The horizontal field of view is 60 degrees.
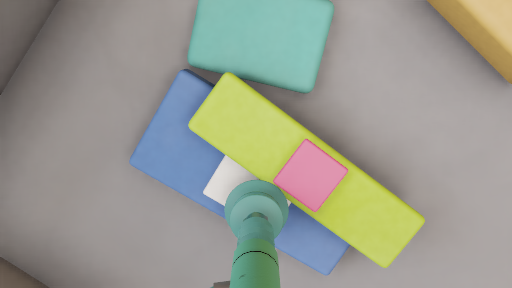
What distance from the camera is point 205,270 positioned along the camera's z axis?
0.881 ft

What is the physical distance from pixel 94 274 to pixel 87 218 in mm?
36

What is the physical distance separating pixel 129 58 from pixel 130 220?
0.309ft

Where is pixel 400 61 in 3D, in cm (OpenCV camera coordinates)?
(7.9, -4.5, 24.1)

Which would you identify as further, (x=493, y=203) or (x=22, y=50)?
(x=493, y=203)

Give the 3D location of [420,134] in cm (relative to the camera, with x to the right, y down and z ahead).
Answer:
(9.3, -0.5, 24.9)

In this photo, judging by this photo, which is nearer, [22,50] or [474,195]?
[22,50]

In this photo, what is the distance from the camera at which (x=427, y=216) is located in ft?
0.853

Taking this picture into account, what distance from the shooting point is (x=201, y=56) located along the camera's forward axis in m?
0.231

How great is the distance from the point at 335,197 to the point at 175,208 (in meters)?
0.095

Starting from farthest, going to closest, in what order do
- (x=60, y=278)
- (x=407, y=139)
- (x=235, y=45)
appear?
(x=60, y=278), (x=407, y=139), (x=235, y=45)

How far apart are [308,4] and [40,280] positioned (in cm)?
22.6

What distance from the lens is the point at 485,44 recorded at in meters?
0.219

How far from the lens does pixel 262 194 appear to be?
21.7 cm

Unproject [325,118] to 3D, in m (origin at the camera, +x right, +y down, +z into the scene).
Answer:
(0.039, -0.014, 0.248)

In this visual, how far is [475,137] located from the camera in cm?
24.9

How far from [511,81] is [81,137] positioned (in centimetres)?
23.7

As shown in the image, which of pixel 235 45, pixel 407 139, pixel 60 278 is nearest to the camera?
pixel 235 45

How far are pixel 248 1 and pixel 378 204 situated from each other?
0.405ft

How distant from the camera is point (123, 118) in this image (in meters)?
0.248

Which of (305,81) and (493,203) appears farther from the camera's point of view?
(493,203)

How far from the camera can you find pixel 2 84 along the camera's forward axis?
0.240 metres

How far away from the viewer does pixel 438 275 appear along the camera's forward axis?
26.8 centimetres
